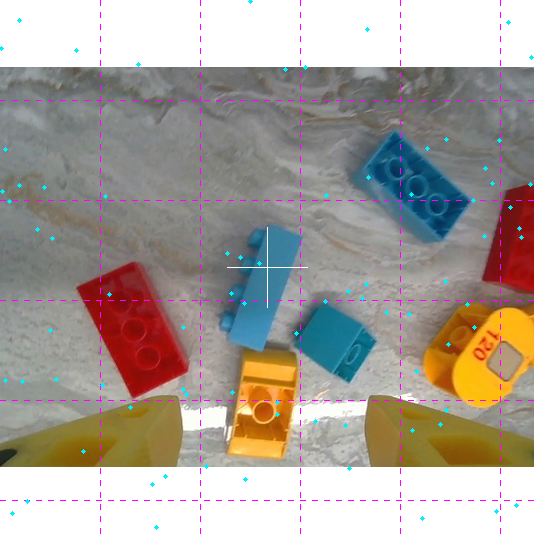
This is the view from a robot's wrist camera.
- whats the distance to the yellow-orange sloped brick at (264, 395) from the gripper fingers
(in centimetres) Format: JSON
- {"estimate_cm": 11.3}
